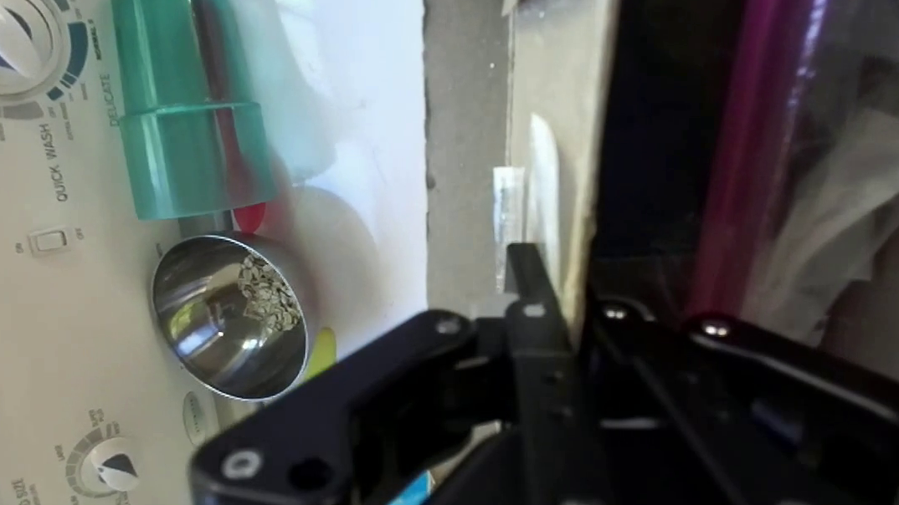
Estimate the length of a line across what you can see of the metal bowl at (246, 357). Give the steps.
Real size ≈ 10.6 cm
Edges: (157, 325), (311, 309)
Size in pixels = √((311 - 157)² + (325 - 309)²) = 155 px
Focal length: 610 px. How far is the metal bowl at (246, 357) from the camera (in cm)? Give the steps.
Depth = focal length · real size / size in pixels = 610 · 10.6 / 155 = 41.7 cm
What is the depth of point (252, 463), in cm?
8.5
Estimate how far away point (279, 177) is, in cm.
43.3
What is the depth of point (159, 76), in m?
0.354
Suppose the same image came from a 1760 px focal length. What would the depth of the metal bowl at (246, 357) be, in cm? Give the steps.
Depth = focal length · real size / size in pixels = 1760 · 10.6 / 155 = 120.4 cm
